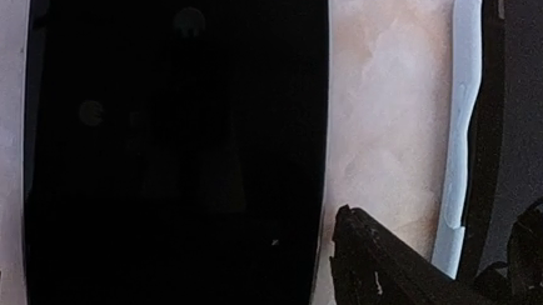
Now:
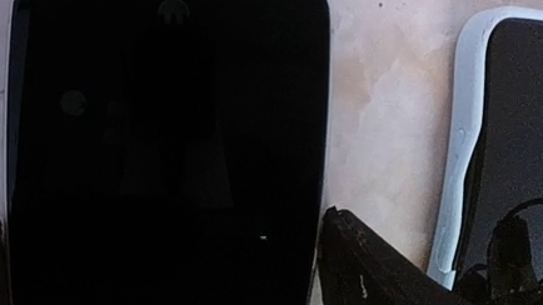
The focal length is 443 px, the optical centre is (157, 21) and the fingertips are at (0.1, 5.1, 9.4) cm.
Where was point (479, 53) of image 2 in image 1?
[475, 9]
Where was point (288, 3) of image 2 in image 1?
out of view
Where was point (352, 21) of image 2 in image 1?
out of view
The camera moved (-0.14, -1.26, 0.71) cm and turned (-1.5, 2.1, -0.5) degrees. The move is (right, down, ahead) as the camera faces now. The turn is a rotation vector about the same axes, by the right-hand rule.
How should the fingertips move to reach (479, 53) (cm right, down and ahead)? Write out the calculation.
In image 1: (475, 9)
Lens distortion: too large to triangulate
Depth ≈ 8.9 cm
Right of the camera ≈ 8.0 cm
Down from the camera ≈ 0.8 cm
Offset = (right, down, depth) - fingertips = (8.0, 0.8, 8.9) - (0.1, 5.1, 9.4) = (7.9, -4.3, -0.5) cm
Is that point where the fingertips would close? no
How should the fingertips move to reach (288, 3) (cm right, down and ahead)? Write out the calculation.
In image 1: out of view, so can't triangulate
Depth ≈ 9.3 cm
Right of the camera = (x - centre x) · depth / focal length = (288 - 157) · 9.3 / 443 = 2.8 cm
Down from the camera = (y - centre y) · depth / focal length = (3 - 21) · 9.3 / 443 = -0.4 cm
Offset = (right, down, depth) - fingertips = (2.8, -0.4, 9.3) - (0.1, 5.1, 9.4) = (2.7, -5.5, -0.1) cm
Is that point where the fingertips would close? no
